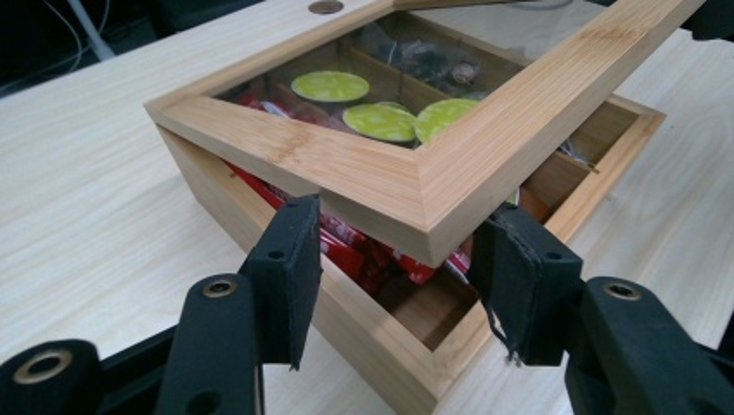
- 20 centimetres — is the spot at (85,95) closer than that to the camera? Return a boolean.
- False
- What depth would a depth sensor at the camera report for the spot at (341,324)?
- 17.2 centimetres.
- What distance is the spot at (373,242) from the camera at?
- 18.1 centimetres.
- depth of the spot at (128,142)
- 34.1 centimetres.
- In this picture, how far from the camera is the spot at (355,298)?
- 15.6 centimetres.
- From the camera's point of view, which is nearer: the spot at (269,282) or the spot at (405,47)?
- The spot at (269,282).
